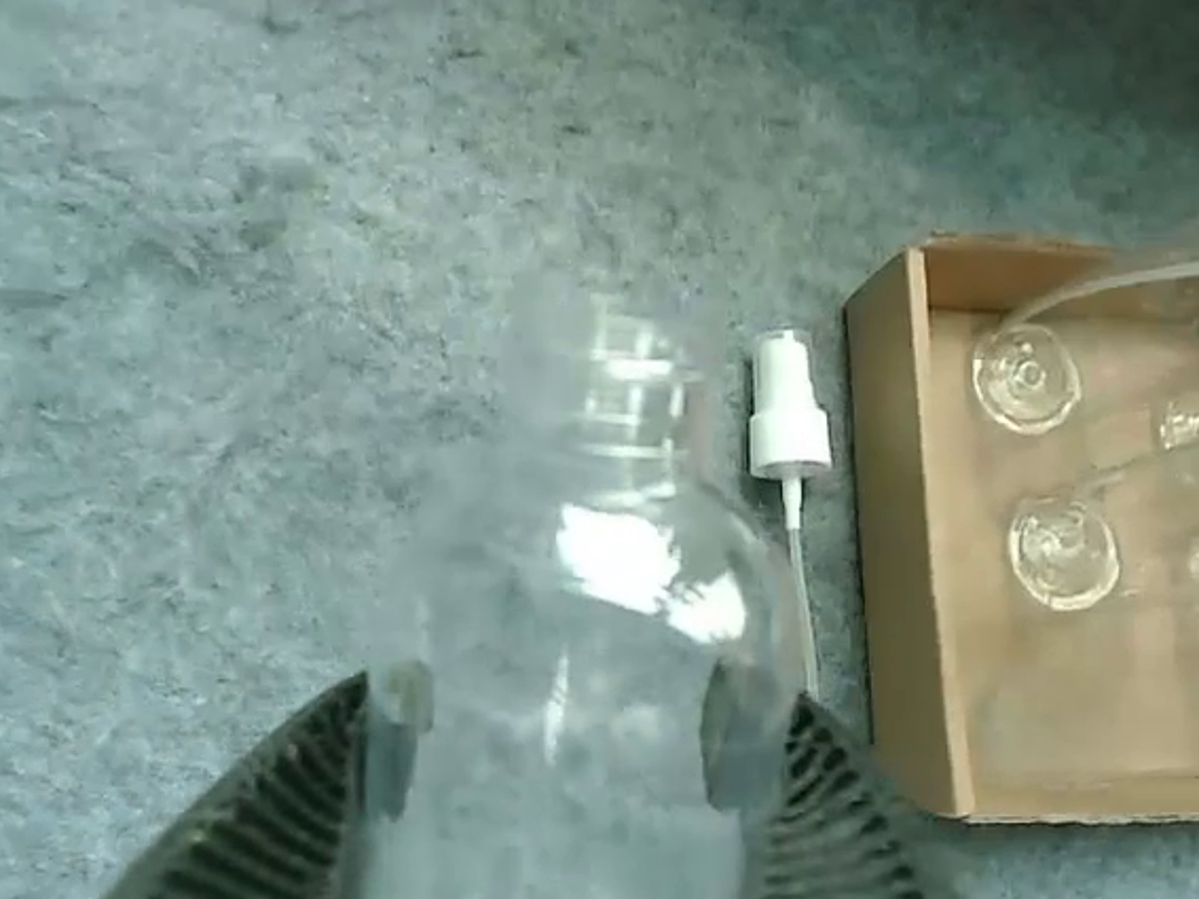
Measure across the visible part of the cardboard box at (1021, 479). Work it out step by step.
True size: about 15.8 cm
Opposite edges: (1021, 237), (1021, 821)
Apparent size = 821 - 237 = 584 px
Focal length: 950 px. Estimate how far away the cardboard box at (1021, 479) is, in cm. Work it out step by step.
Depth = focal length * true size / apparent size = 950 * 15.8 / 584 = 25.7 cm
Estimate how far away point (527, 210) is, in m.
0.290
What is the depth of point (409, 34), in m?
0.293
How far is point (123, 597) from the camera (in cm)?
25.4
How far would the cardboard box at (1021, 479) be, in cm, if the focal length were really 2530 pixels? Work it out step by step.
Depth = focal length * true size / apparent size = 2530 * 15.8 / 584 = 68.4 cm
